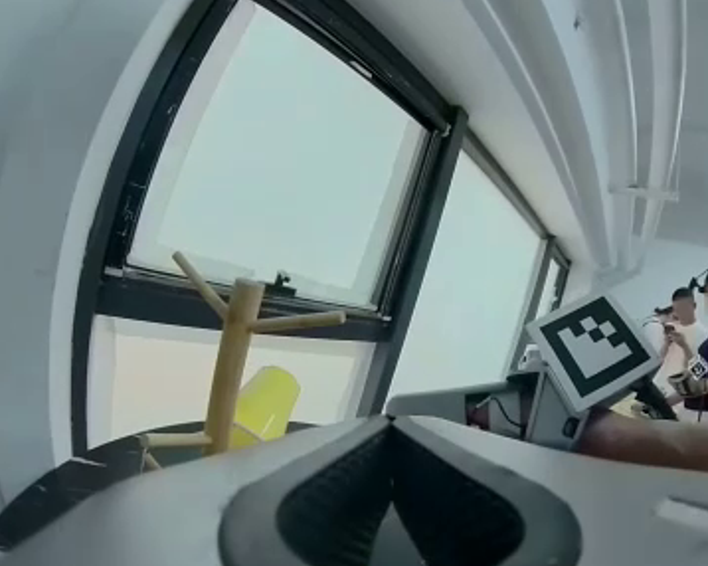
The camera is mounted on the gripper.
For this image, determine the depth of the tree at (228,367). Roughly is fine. 20 cm
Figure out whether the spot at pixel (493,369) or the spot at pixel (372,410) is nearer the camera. the spot at pixel (372,410)
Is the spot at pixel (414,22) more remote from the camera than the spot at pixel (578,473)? yes
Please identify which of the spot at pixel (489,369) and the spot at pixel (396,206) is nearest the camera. the spot at pixel (396,206)
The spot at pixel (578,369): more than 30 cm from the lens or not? no
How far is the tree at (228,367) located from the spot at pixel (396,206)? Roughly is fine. 94 cm
